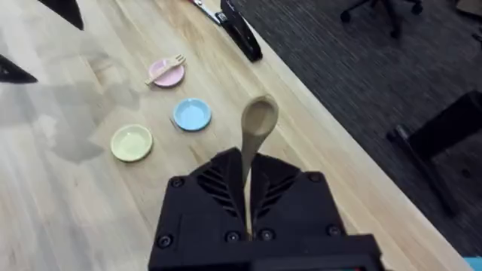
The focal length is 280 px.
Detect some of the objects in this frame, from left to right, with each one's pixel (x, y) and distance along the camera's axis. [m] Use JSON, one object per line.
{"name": "yellow green plate", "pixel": [132, 142], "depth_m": 0.558}
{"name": "wooden fork", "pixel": [172, 62], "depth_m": 0.646}
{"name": "pink plate", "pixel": [172, 77], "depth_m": 0.636}
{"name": "blue plate", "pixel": [190, 114], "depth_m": 0.598}
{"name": "black stapler", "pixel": [229, 18], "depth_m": 0.692}

